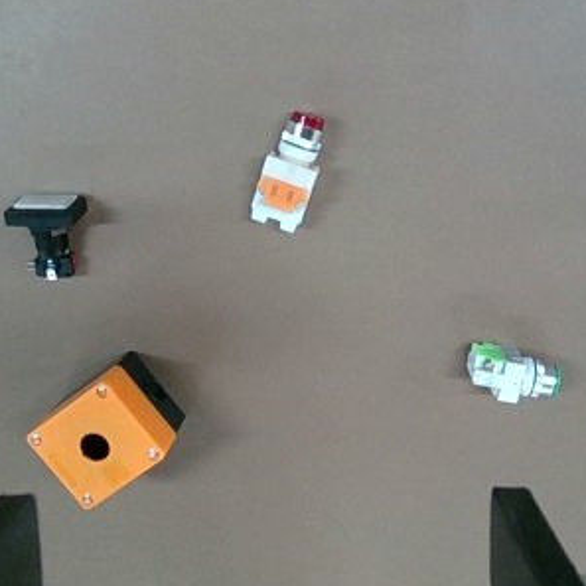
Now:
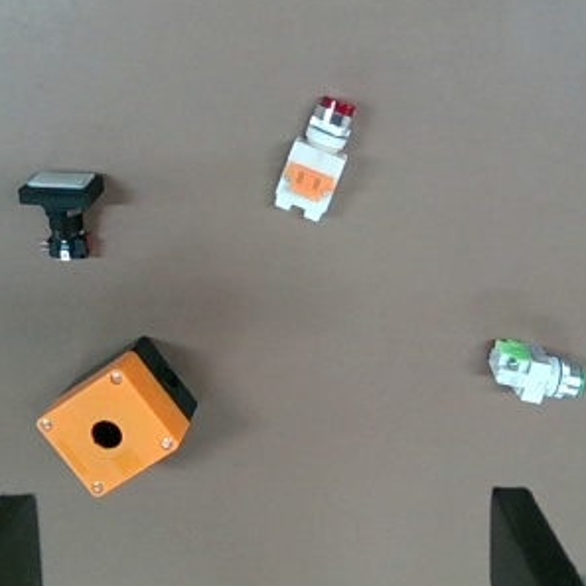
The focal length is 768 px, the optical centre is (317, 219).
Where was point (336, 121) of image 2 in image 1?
[306, 135]
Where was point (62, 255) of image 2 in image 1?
[48, 274]
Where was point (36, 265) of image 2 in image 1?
[24, 285]
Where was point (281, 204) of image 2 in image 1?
[257, 217]
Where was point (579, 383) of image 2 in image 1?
[554, 382]
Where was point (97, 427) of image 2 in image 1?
[85, 440]
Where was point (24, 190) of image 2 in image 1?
[9, 212]
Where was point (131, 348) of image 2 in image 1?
[117, 362]
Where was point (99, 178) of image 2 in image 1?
[82, 198]
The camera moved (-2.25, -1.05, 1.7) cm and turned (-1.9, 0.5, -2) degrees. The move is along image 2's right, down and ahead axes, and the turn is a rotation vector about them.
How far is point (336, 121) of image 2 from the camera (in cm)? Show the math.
Match in image 1: (306, 135)
Lens distortion: small
Corrected for the turn = (306, 135) rotated by (1.9, -0.5, 2) degrees = (303, 109)
Parallax in x = 303 − 336 = -33 px
Pixels from centre = 303 − 317 = -14 px
Depth = (focal length × move right − pixels from centre × move ahead) ÷ parallax = (768 × (-2.25) − (-14) × 1.7) ÷ (-33) = (-1728 − (-23.8)) ÷ (-33) = -1704.2 ÷ (-33) = 51.6 cm
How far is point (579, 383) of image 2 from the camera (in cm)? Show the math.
Match in image 1: (554, 382)
Lens distortion: small
Corrected for the turn = (554, 382) rotated by (1.9, -0.5, 2) degrees = (540, 363)
Parallax in x = 540 − 579 = -39 px
Pixels from centre = 540 − 317 = 223 px
Depth = (focal length × move right − pixels from centre × move ahead) ÷ parallax = (768 × (-2.25) − 223 × 1.7) ÷ (-39) = (-1728 − 379.1) ÷ (-39) = -2107.1 ÷ (-39) = 54.0 cm
